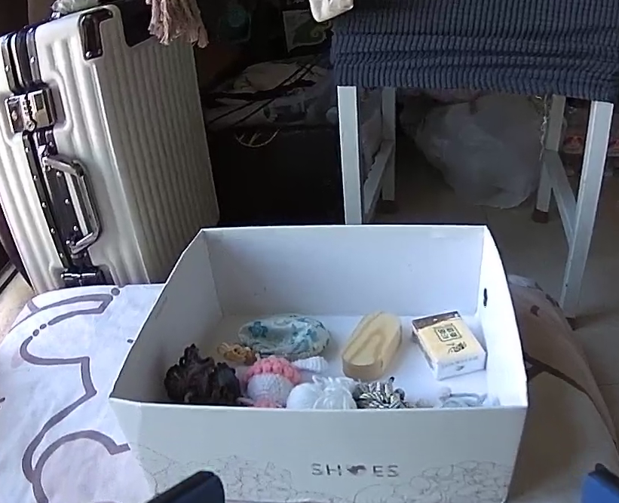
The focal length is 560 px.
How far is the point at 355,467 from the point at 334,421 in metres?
0.053

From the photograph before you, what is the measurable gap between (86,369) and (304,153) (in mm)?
579

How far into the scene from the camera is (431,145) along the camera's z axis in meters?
1.246

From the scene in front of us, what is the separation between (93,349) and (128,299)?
0.093 meters

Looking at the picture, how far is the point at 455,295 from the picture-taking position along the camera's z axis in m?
0.609

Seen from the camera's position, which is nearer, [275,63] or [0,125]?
[0,125]

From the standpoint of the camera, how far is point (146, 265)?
77.5cm

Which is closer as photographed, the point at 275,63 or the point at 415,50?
the point at 415,50

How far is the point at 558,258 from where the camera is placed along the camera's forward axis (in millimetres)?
1013

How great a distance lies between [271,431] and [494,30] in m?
0.526

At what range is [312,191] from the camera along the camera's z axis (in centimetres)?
106.5

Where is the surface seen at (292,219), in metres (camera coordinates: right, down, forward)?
(-0.034, -0.063, 1.098)

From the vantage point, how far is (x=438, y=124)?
1.225 metres

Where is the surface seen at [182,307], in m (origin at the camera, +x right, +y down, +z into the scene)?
(-0.129, 0.053, 0.556)

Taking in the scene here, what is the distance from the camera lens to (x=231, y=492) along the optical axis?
1.415 ft

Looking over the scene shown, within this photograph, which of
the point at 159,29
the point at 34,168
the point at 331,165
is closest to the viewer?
the point at 159,29

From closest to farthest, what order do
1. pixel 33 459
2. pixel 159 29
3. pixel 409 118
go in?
pixel 33 459 → pixel 159 29 → pixel 409 118

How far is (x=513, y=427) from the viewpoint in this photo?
0.352 meters

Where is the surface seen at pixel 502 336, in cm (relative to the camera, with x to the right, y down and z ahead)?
(17.0, 7.4, 47.1)

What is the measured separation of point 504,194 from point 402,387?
29.97 inches

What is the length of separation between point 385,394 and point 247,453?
0.458ft

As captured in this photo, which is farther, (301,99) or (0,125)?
(301,99)

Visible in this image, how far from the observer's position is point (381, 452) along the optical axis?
1.240 ft
